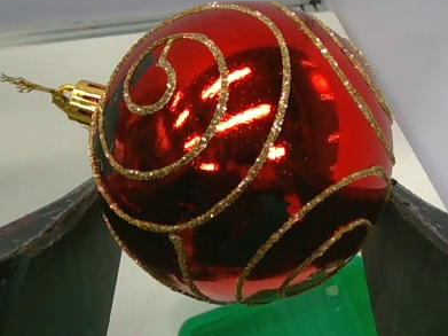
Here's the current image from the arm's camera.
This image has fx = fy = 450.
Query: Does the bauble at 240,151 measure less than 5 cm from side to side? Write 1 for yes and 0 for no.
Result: 0
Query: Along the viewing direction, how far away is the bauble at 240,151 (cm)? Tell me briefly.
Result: Somewhere near 8.6 cm.
